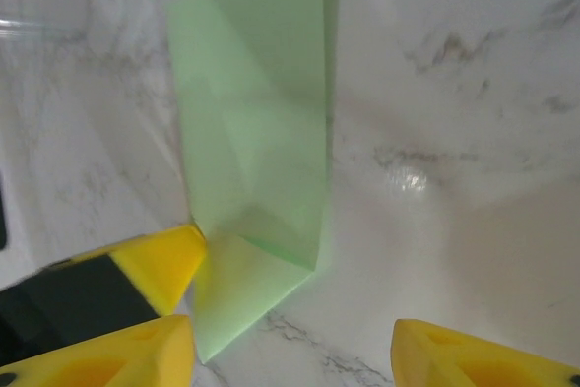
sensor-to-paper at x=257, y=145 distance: 6.2 inches
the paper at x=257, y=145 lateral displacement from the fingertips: left: 0.6 inches
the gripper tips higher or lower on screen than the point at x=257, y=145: lower
